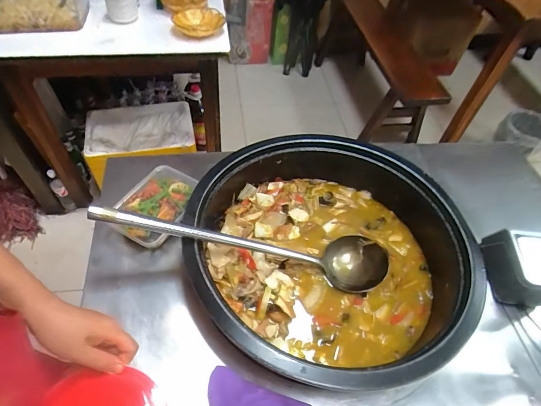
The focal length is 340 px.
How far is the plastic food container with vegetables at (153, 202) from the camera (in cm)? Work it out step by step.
Endpoints: (176, 169), (128, 238)
Physical size ≈ 16.0 cm
Apparent size = √((176 - 128)² + (238 - 169)²) = 84 px
Depth = focal length · physical size / apparent size = 340 · 16.0 / 84 = 64.8 cm
